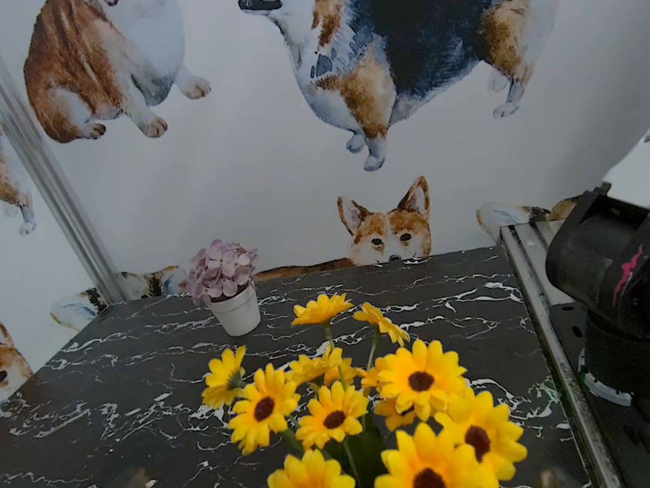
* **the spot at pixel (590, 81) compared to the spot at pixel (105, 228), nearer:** The spot at pixel (590, 81).
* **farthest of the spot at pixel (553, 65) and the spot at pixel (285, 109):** The spot at pixel (285, 109).
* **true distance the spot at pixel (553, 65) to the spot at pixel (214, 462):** 581 mm.
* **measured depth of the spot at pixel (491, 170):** 568 mm.
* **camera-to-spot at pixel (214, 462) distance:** 366 mm.
